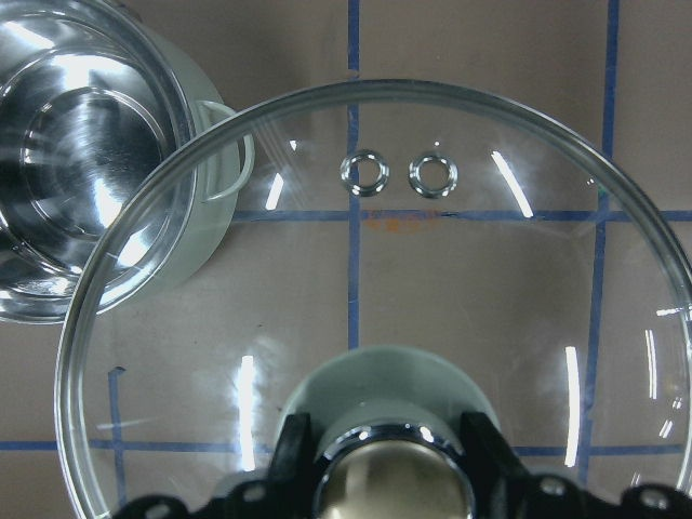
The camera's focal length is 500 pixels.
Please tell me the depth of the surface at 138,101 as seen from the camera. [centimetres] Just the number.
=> 42.6
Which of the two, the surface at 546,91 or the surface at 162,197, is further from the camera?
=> surface at 546,91
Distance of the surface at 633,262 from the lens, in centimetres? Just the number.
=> 47.5
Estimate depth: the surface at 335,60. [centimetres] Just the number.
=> 46.0
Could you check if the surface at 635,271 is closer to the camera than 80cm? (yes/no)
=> Yes
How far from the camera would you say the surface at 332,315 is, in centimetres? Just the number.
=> 49.0
